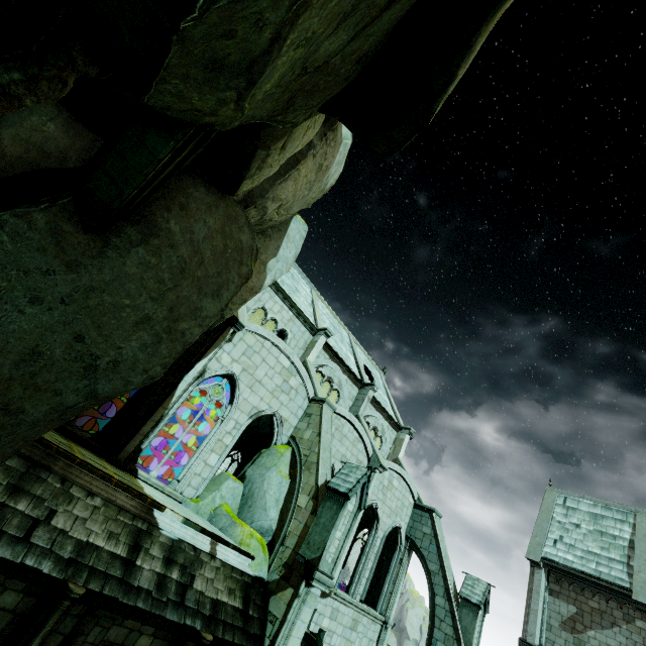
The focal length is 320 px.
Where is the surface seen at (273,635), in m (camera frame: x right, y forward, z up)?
(-1.43, 9.26, -8.95)

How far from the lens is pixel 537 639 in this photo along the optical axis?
1756cm

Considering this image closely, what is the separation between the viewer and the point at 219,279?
21.7 ft

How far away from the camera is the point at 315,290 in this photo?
27.7 metres

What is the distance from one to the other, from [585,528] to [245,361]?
78.3 feet

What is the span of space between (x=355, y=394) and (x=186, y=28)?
22.9 meters

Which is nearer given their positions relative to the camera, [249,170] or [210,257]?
[249,170]

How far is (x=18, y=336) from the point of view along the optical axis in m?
4.23

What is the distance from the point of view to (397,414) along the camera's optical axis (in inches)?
1084

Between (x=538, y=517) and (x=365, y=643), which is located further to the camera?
(x=538, y=517)

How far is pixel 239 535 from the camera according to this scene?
35.5 ft

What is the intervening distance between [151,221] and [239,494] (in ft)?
37.9

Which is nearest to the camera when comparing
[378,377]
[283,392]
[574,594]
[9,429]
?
[9,429]

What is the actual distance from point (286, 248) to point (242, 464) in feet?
85.2

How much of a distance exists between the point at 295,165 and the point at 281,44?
6.71 metres

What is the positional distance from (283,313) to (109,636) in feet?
48.8

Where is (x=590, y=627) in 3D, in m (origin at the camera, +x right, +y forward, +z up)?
(14.08, 16.97, -15.99)

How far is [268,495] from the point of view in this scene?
41.1 ft

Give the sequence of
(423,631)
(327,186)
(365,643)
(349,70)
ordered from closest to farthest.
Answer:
(349,70) → (327,186) → (365,643) → (423,631)

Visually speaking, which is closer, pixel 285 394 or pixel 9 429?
pixel 9 429

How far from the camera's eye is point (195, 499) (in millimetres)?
12000

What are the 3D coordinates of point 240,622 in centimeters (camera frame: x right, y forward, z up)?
(-231, 908, -841)

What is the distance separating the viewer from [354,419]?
717 inches
